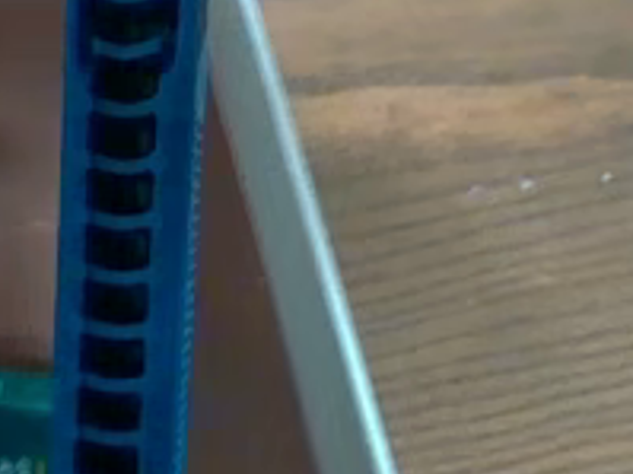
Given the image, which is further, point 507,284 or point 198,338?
point 507,284

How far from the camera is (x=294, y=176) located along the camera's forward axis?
0.395 feet

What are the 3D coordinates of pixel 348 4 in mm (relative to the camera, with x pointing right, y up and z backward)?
(6, 54, -258)

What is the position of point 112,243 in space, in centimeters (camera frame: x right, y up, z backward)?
(-1.5, 0.0, -7.4)

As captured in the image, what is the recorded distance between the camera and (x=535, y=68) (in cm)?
27.0

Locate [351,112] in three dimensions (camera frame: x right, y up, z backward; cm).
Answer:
(0.6, 2.7, -24.5)

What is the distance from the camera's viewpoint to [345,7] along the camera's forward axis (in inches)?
10.12

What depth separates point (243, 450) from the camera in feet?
0.452

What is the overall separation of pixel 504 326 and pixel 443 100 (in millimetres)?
55

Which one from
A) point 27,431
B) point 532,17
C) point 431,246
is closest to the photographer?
point 27,431

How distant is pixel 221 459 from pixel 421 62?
138 millimetres

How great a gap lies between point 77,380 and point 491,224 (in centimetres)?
18.3

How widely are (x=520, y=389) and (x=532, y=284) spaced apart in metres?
0.025

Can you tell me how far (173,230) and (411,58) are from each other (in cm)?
19.2

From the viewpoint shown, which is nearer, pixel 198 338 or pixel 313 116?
pixel 198 338

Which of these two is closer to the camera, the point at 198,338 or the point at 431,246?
the point at 198,338

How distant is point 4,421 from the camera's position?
173 millimetres

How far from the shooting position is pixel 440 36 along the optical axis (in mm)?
264

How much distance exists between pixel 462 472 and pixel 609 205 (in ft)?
0.254

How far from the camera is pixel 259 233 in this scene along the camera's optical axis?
0.414ft

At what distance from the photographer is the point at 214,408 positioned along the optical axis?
5.77 inches

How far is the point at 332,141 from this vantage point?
240mm

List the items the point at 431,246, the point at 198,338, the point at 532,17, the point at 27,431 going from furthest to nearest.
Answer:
the point at 532,17
the point at 431,246
the point at 27,431
the point at 198,338
